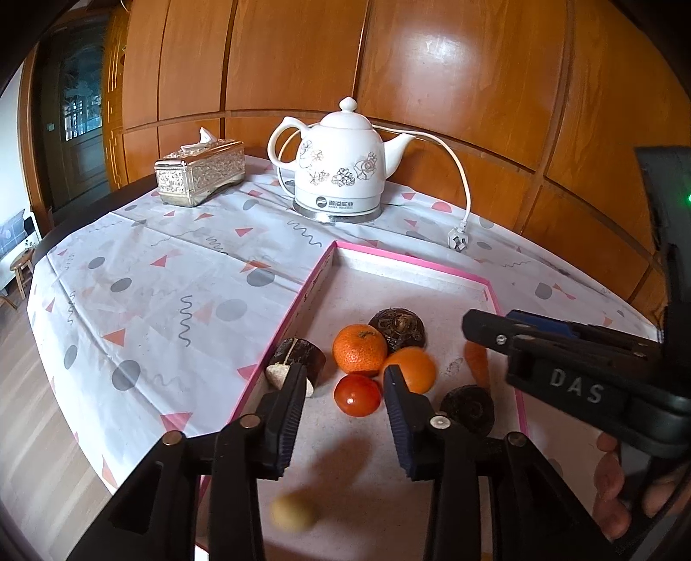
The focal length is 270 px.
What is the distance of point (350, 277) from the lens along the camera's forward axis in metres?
0.288

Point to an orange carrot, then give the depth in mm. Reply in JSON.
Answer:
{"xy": [477, 365], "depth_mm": 211}

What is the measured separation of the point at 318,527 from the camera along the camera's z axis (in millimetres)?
110

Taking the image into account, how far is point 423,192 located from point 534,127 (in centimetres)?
27.4

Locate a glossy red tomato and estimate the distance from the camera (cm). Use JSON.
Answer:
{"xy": [358, 394], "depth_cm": 15.8}

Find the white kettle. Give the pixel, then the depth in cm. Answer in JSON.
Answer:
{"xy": [340, 172], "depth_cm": 34.6}

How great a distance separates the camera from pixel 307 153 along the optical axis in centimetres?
34.8

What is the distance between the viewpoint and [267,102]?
479 mm

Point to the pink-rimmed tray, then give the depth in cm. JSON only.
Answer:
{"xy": [319, 276], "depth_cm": 26.3}

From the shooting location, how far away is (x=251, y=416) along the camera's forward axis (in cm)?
7.9

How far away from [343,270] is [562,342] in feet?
0.791

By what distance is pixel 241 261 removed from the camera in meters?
0.292

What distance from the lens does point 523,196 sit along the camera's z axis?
396 mm

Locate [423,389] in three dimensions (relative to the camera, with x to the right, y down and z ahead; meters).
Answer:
(0.052, 0.058, 0.160)

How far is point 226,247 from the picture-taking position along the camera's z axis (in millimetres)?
316

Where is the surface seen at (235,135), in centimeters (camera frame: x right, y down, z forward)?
(-28.8, -44.0, 56.4)

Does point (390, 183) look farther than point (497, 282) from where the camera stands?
Yes

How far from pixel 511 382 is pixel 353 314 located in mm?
178

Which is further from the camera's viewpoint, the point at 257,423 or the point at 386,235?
the point at 386,235

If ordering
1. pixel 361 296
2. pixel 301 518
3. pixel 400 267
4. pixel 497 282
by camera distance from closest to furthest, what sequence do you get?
pixel 301 518 < pixel 361 296 < pixel 400 267 < pixel 497 282

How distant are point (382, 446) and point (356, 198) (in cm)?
33.5

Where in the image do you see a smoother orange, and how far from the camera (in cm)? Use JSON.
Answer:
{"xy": [410, 370], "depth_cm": 16.1}

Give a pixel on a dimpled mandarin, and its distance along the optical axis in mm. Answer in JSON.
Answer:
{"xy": [359, 348], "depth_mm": 175}
